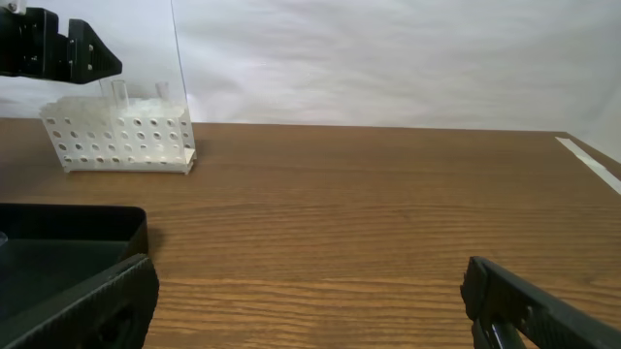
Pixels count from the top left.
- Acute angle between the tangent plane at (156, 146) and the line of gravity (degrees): 0
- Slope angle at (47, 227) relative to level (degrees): 81
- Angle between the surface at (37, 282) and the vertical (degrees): 88
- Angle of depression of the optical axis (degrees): 31
